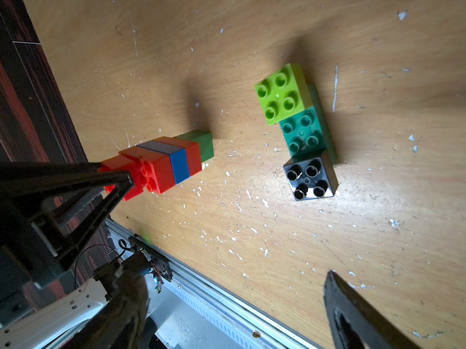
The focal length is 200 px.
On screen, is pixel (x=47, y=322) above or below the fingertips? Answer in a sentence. In the picture, pixel (x=47, y=322) is below the fingertips.
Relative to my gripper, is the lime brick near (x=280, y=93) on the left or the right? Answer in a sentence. With respect to the fingers, the lime brick near (x=280, y=93) is located on the right.
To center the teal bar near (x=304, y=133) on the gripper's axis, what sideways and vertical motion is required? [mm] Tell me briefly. Shift 58 mm to the right and 44 mm up.
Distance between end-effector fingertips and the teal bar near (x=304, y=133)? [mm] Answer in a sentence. The separation between the fingertips and the teal bar near (x=304, y=133) measures 118 mm.
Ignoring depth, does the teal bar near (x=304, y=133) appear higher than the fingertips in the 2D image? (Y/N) Y.
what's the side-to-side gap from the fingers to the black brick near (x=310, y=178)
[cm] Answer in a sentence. The left/right displacement of the black brick near (x=310, y=178) relative to the tool tip is 5.9 cm to the right.
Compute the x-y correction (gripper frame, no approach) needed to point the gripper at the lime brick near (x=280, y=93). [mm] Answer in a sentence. Move the gripper 34 mm to the right and 72 mm up.
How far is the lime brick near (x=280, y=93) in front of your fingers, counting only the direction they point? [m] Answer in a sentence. In the gripper's forward direction, the gap from the tips to the lime brick near (x=280, y=93) measures 0.088 m.
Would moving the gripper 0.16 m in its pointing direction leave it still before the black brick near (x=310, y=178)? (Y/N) N.
